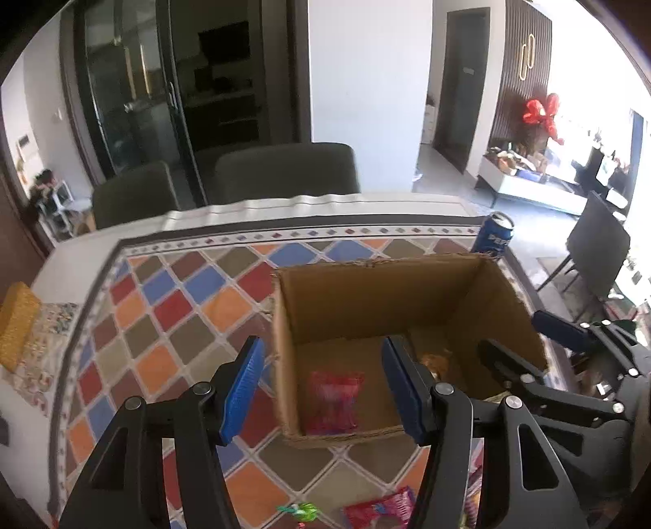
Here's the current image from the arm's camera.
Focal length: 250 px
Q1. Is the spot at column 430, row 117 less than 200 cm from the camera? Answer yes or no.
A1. no

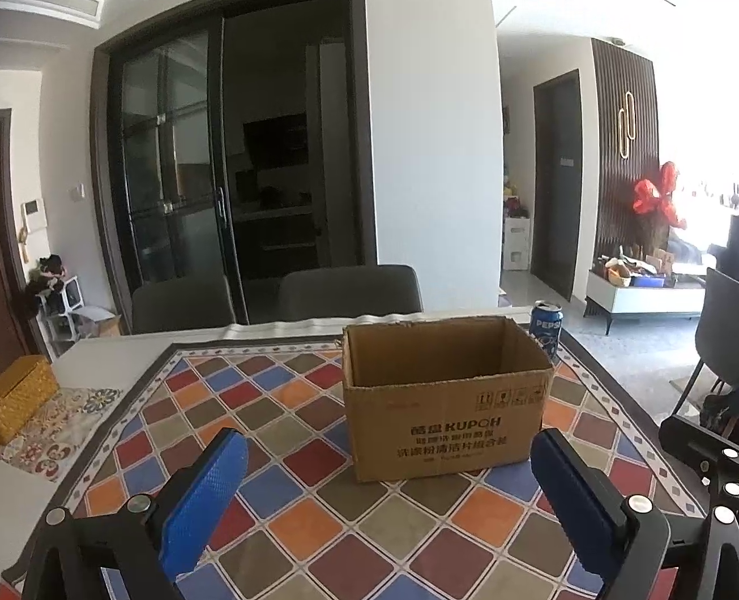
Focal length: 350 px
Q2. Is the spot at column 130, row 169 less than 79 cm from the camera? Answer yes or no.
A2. no

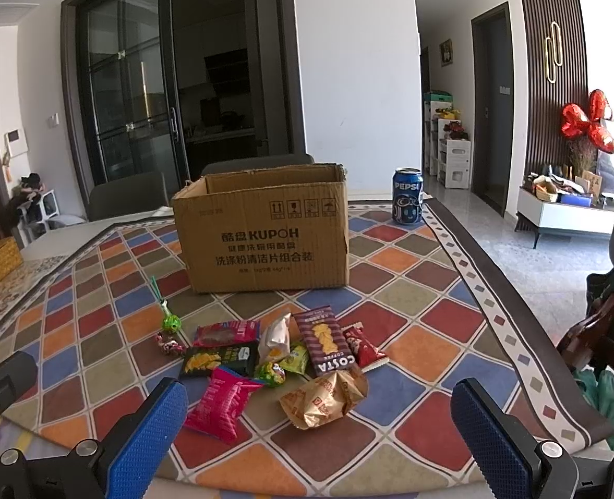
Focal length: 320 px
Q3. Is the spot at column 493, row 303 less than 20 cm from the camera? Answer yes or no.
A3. no

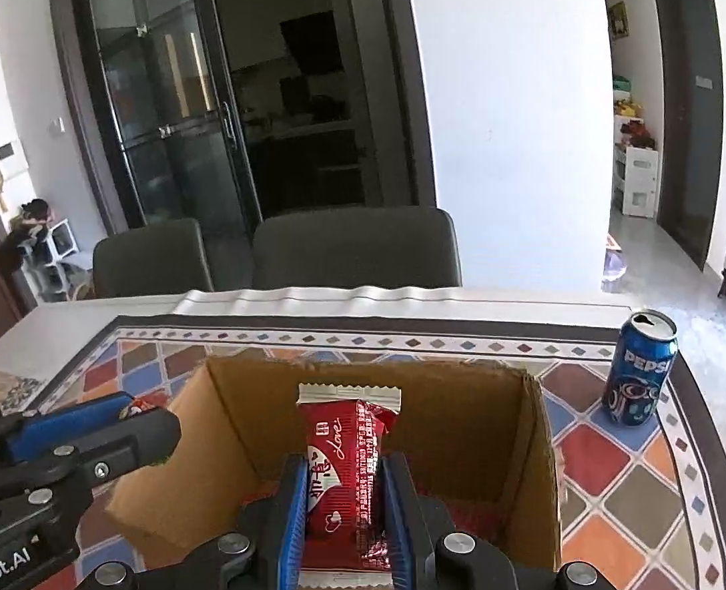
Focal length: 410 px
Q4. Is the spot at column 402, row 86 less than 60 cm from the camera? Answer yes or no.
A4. no

